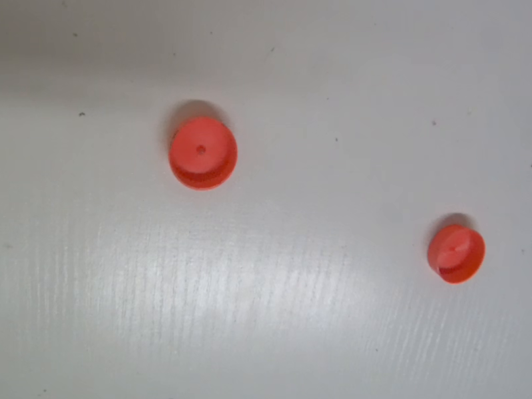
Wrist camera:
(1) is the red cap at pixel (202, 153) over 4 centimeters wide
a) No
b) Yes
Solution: a) No
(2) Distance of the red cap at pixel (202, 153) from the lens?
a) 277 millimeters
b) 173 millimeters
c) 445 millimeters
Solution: b) 173 millimeters
